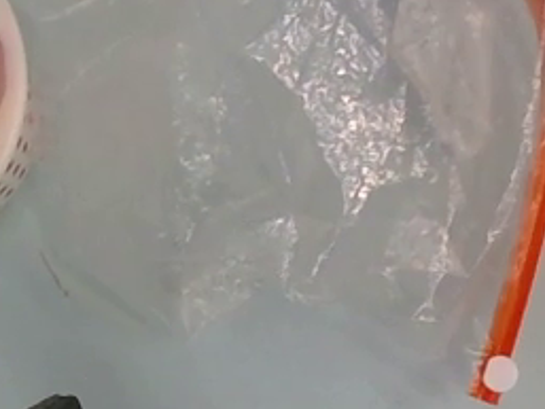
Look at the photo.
[request] If I'm looking through this camera, how far away is the point at <293, 251>, in cm? Leave out the unit.
[reply] 37.1
[request] If I'm looking through this camera, how far away is the point at <5, 272>, in cm? Leave out the unit.
[reply] 41.5
[request] If I'm looking through this camera, how far away is the point at <217, 75>, in cm? Leave out the unit.
[reply] 42.0
[request] If I'm looking through this camera, how far away is the point at <278, 346>, in cm? Leave out the unit.
[reply] 39.6
